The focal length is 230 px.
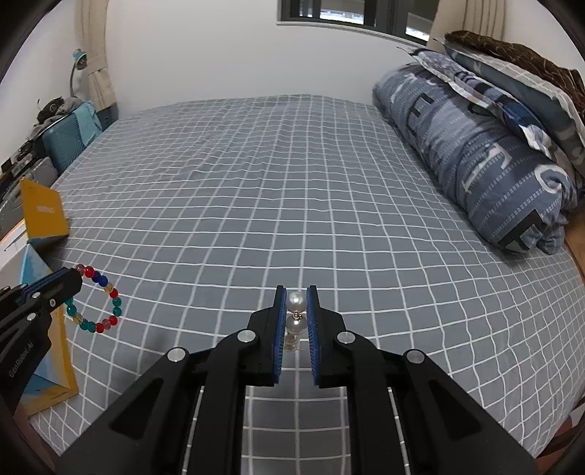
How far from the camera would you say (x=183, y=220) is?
1.291ft

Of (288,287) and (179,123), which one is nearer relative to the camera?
(288,287)

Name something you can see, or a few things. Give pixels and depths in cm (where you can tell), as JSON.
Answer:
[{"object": "pearl earring", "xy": [295, 311]}, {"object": "grey checked bed sheet", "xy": [278, 190], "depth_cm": 48.3}]

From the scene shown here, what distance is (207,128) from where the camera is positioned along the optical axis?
72.5cm

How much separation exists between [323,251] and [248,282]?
0.128 meters

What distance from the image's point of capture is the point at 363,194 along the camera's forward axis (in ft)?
1.596

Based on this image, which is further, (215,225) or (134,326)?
(215,225)

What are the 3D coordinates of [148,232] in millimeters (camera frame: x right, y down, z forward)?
(-289, -10, 364)

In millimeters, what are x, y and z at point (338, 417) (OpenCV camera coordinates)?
(43, 194, 184)

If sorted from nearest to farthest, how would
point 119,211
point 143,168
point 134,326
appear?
point 134,326 < point 119,211 < point 143,168

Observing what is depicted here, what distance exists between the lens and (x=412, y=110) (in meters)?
0.570

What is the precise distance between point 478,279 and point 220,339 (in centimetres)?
41.8

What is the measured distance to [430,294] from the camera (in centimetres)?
28.8

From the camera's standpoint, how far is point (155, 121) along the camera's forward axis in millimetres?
766

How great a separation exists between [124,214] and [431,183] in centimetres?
80.3

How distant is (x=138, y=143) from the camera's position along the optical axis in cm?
67.0

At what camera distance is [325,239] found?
376 millimetres

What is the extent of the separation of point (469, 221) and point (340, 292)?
1.370ft
